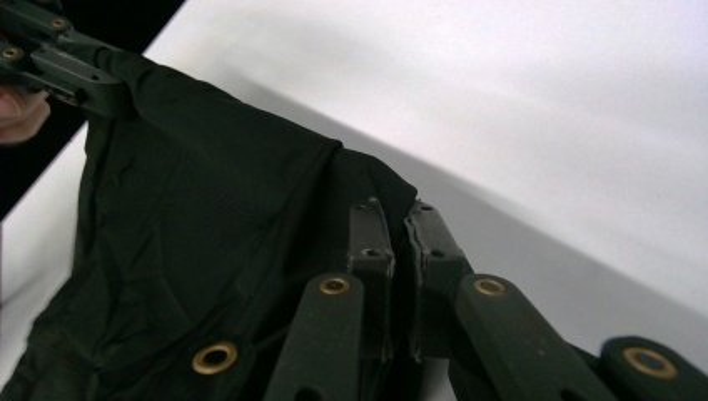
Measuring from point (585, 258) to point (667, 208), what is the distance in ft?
0.081

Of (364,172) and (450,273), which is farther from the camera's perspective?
(364,172)

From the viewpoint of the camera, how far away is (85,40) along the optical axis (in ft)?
0.599

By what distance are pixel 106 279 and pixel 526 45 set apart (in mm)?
223

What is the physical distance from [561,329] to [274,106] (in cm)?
19.6

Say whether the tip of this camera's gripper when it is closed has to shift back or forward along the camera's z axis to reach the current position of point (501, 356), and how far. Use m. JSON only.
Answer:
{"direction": "back", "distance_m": 0.062}

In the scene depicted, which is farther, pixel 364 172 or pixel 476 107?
pixel 476 107

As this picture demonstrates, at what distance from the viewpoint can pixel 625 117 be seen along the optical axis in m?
0.113

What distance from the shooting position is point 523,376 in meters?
0.047

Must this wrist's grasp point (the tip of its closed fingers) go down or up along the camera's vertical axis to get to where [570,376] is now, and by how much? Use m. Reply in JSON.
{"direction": "down", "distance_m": 0.017}

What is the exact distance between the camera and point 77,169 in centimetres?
39.2

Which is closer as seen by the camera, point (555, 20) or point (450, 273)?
point (450, 273)

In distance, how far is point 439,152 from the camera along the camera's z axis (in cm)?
14.6

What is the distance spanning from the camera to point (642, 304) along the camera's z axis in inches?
3.67

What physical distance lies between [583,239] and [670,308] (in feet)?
0.082

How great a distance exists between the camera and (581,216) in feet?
0.356

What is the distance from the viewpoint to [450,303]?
0.237ft

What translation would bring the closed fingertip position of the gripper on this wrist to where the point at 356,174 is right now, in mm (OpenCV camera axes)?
(-8, -15, 12)

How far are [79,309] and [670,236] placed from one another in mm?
246

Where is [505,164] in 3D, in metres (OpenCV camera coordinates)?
(0.054, -0.013, 0.128)

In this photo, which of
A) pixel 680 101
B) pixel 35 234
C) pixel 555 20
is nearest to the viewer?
pixel 680 101

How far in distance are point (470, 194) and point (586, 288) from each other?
0.152ft

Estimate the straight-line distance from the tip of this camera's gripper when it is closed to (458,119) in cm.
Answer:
6.3

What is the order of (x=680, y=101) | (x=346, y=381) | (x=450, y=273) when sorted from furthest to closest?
(x=680, y=101)
(x=450, y=273)
(x=346, y=381)

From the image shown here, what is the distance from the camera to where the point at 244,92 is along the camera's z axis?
262 mm

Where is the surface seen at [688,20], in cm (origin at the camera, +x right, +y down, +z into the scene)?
(10.6, -5.7, 11.5)

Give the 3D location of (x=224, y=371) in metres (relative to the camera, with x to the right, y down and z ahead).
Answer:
(-0.017, 0.023, 0.048)
